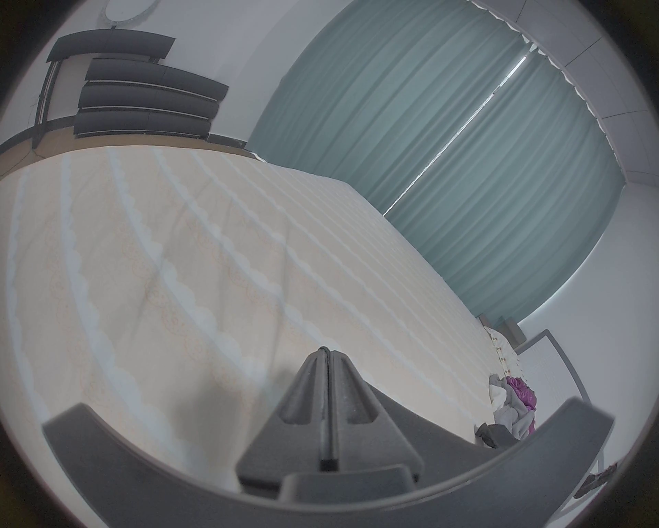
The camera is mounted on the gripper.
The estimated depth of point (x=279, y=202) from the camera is 33.8 cm.
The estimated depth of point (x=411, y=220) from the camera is 131.6 cm.
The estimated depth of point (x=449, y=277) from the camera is 134.0 cm.
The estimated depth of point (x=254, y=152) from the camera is 173.2 cm.
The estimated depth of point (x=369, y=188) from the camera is 135.9 cm.
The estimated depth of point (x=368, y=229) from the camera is 63.0 cm.
